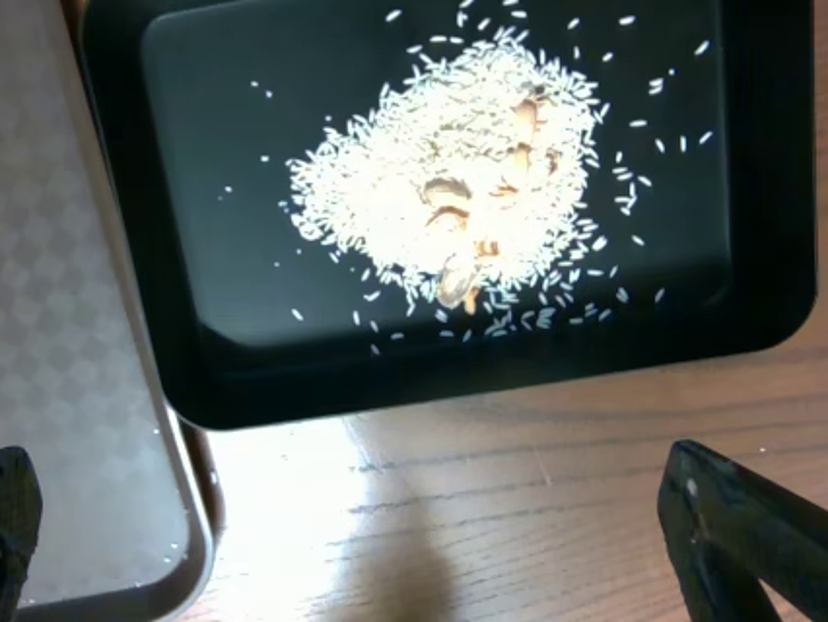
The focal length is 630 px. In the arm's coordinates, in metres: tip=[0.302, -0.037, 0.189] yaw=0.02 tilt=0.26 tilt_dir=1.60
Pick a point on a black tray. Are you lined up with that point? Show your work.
Black tray: at (261, 12)
Spot straight below the gripper: (339, 273)
Error right in the image ≈ -0.035 m
Error up in the image ≈ 0.114 m
Image right, in the arm's axes = (cos(yaw), sin(yaw)) = (cos(0.02), sin(0.02)) = (1.000, 0.020)
Image up, in the arm's axes = (-sin(yaw), cos(yaw)) = (-0.020, 1.000)
Move = error right × image right + error up × image up = -0.035 × (1.000, 0.020) + 0.114 × (-0.020, 1.000) = (-0.037, 0.113) m
Target = tip + move = (0.302, -0.037) + (-0.037, 0.113) = (0.265, 0.076) m
Distance to move = √((-0.037)² + 0.113²) = 0.119 m
Lined up (within 0.02 m)? 0.119 ≥ 0.02, so no
